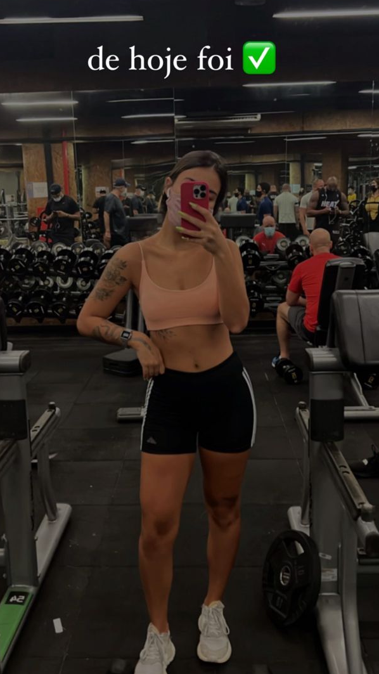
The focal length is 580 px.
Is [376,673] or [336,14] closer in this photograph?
[376,673]

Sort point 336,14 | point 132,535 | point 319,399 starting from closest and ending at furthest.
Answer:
point 319,399, point 132,535, point 336,14

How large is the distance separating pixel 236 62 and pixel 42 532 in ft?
16.7

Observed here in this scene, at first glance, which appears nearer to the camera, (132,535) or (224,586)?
(224,586)

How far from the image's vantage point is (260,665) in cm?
155

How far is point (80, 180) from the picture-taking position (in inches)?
239

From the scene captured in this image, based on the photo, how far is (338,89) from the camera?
6.00 m

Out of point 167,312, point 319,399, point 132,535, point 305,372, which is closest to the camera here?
point 167,312

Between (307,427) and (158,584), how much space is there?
0.70 m

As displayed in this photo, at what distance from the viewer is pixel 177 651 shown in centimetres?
166

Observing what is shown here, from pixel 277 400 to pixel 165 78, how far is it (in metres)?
3.77

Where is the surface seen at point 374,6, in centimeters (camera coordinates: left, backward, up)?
(-169, -521, 302)

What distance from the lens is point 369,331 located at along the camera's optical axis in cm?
159

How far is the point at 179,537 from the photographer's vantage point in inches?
88.4

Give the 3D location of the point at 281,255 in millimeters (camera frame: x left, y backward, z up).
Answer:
(-869, -5473, 777)

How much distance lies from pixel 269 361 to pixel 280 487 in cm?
215

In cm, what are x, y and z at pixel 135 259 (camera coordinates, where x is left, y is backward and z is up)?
(14, -144, 19)

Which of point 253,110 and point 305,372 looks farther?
point 253,110

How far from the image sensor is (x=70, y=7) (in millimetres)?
5004

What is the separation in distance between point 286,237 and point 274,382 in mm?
2407

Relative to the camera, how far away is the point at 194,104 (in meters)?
5.93

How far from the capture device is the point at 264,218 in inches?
230

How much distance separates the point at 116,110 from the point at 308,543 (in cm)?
534
